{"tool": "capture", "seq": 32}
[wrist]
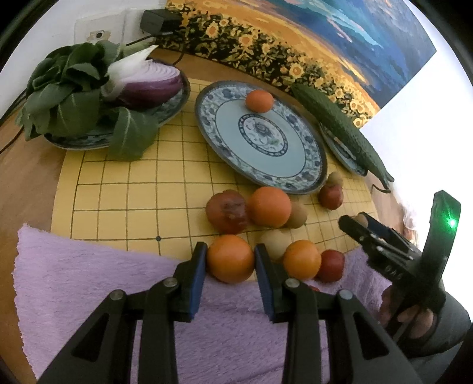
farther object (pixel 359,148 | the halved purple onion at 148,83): Pixel 359,148
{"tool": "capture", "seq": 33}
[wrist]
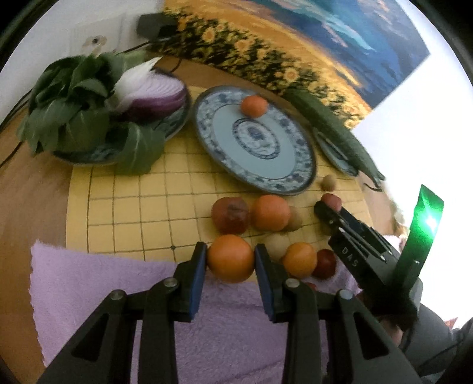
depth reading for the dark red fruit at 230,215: 136mm
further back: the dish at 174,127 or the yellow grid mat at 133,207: The dish
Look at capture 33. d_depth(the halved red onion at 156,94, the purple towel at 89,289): 32mm
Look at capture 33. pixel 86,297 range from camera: 86mm
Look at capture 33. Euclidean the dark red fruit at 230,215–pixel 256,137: 128mm
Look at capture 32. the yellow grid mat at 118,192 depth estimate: 123mm
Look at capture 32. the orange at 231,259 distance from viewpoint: 105mm
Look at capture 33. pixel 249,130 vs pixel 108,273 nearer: Pixel 108,273
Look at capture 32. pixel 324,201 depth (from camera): 193mm
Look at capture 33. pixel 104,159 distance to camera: 122mm
